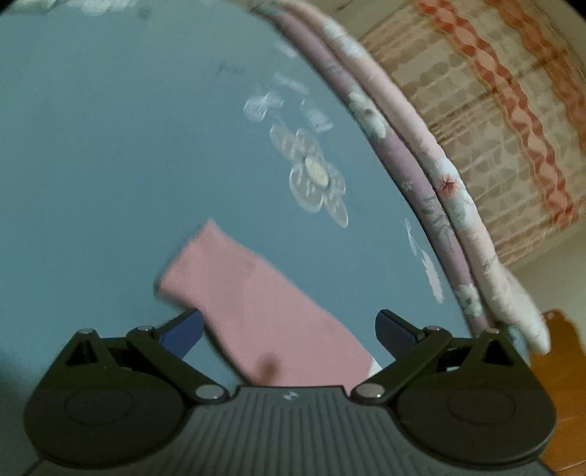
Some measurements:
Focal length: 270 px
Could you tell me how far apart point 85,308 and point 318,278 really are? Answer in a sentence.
I'd say 217 mm.
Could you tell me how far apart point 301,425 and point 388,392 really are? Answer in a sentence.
I'd say 25 mm.
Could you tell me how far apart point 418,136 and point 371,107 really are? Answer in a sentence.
I'd say 184 mm.
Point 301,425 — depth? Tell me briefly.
Maybe 51 mm.
